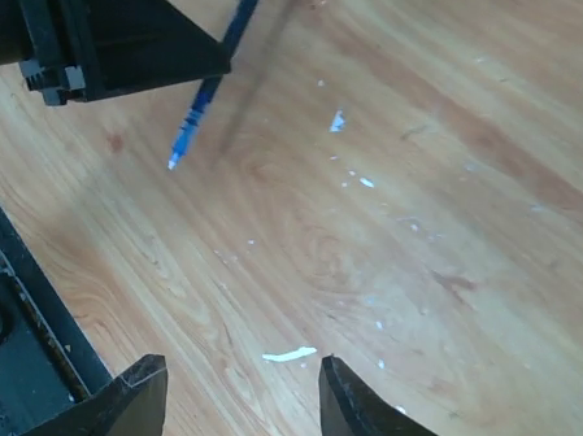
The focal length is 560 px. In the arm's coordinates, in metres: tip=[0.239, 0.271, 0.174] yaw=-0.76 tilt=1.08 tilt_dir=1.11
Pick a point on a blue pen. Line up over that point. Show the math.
Blue pen: at (203, 100)
Where the gripper would land: (403, 373)
Gap right in the picture ≈ -0.118 m
Gap up in the picture ≈ 0.171 m
Picture right, in the arm's axes = (cos(yaw), sin(yaw)) = (cos(-0.76), sin(-0.76)) = (0.725, -0.689)
Picture up, in the arm's axes = (-sin(yaw), cos(yaw)) = (0.689, 0.725)
Move = gap right × picture right + gap up × picture up = -0.118 × (0.725, -0.689) + 0.171 × (0.689, 0.725) = (0.032, 0.205) m
New position = tip + move = (0.239, 0.271) + (0.032, 0.205) = (0.271, 0.476) m
Length of the move = √(0.032² + 0.205²) = 0.207 m
Lined up before moving (within 0.02 m)? 0.207 ≥ 0.02, so no
